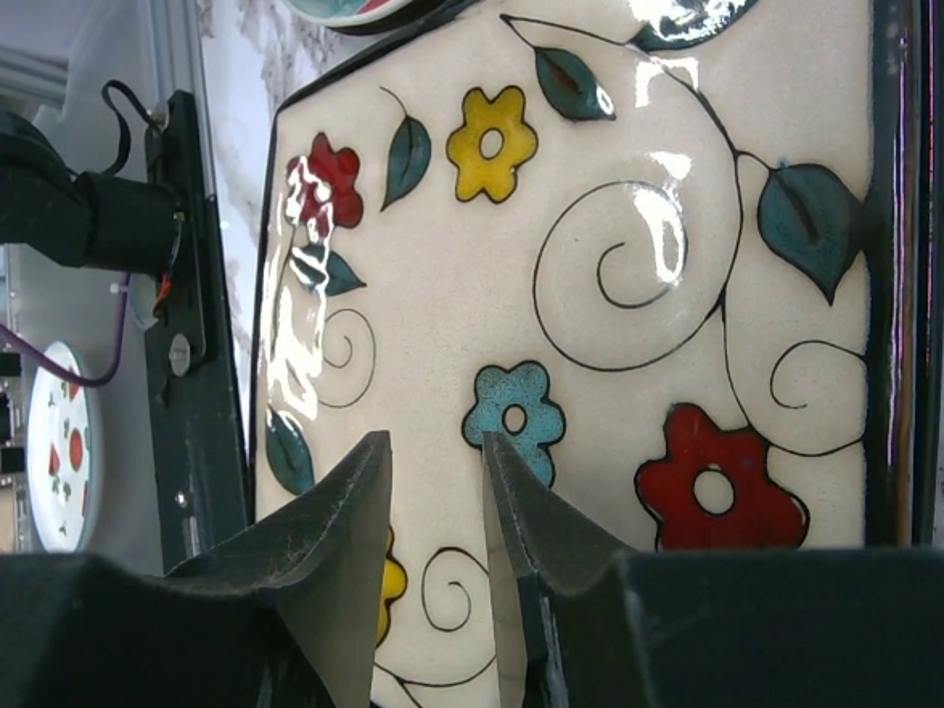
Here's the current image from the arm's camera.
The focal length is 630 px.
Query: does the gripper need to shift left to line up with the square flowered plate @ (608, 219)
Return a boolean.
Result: False
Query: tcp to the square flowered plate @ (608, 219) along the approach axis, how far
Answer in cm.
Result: Approx. 4.6 centimetres.
